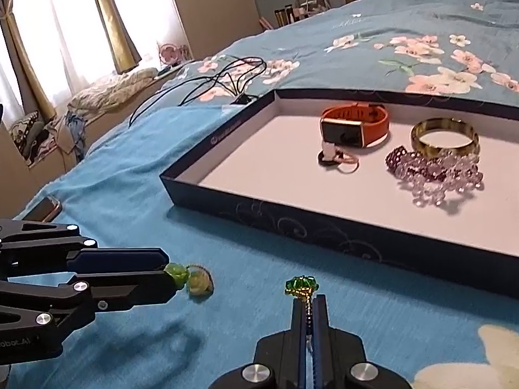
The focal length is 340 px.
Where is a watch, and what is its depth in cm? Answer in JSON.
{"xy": [359, 125], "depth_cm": 27.6}
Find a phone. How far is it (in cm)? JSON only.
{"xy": [48, 206], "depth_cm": 35.4}
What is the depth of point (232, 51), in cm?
117.1
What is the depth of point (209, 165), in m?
0.318
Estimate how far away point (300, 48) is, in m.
1.002
